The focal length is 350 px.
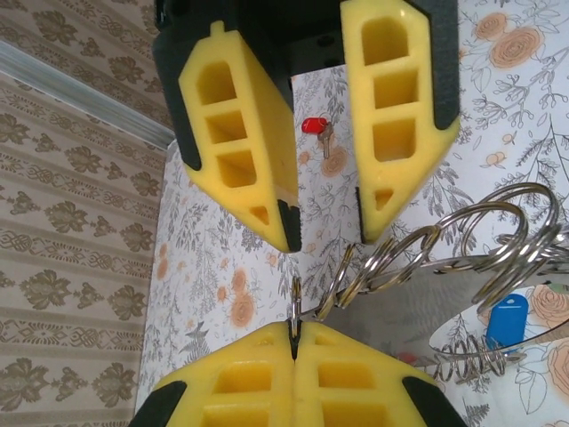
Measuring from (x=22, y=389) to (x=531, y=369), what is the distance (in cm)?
62.5

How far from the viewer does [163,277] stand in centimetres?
63.3

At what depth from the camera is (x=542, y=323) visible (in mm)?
226

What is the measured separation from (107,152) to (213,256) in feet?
1.379

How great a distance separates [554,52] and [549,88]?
0.108 ft

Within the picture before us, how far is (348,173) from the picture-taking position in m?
0.393

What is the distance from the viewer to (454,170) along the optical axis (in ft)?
0.998

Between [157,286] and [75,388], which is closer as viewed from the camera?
[75,388]

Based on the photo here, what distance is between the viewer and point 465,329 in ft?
0.842

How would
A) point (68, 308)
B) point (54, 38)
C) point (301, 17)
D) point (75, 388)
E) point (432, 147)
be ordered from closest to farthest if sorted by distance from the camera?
1. point (432, 147)
2. point (301, 17)
3. point (75, 388)
4. point (68, 308)
5. point (54, 38)

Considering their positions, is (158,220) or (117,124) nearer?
(158,220)

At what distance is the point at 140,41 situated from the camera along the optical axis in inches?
26.72

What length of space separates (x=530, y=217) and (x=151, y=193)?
74.5 centimetres

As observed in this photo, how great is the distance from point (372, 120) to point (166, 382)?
0.073 m

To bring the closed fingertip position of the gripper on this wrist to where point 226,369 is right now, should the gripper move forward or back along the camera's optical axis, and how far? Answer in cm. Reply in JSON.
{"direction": "back", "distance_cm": 2.3}

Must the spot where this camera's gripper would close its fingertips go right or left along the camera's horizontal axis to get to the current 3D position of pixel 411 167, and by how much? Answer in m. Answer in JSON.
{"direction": "right", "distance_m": 0.029}

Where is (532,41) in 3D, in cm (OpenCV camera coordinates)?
(20.9, -14.8, 29.3)

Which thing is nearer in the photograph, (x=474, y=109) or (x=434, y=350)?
(x=434, y=350)

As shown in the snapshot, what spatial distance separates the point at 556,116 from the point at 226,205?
0.929 feet

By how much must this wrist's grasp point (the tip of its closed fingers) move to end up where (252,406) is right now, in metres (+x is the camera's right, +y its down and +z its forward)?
(-0.008, -0.001, -0.035)

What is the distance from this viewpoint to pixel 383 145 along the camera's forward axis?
0.095 meters

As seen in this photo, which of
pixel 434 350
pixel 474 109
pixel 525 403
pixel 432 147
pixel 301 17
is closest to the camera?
pixel 432 147

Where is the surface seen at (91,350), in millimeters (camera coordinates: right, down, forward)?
(-331, 230, 577)

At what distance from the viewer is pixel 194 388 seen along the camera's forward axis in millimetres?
62

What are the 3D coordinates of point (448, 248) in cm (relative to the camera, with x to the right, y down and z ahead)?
(13.3, 2.9, 28.5)

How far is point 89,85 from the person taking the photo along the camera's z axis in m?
0.754

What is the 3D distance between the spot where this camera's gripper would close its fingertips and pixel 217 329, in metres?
0.405
